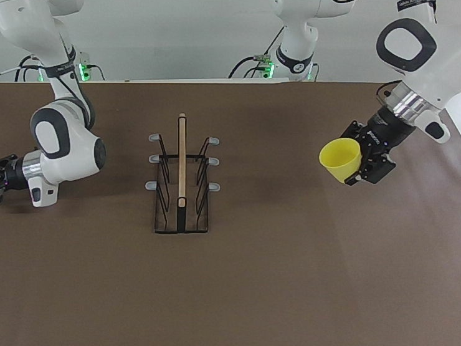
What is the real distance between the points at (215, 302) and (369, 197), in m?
0.498
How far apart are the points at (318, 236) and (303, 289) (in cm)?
14.3
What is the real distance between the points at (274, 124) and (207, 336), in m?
0.630
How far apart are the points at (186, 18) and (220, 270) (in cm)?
126.1
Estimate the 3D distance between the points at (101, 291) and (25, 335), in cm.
17.4
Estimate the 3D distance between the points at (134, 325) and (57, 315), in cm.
17.0
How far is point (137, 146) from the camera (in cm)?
110.0
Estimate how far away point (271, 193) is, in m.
1.016
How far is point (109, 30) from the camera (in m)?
1.802
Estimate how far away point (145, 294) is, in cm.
85.8
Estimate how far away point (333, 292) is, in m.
0.865
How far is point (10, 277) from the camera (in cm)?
87.4
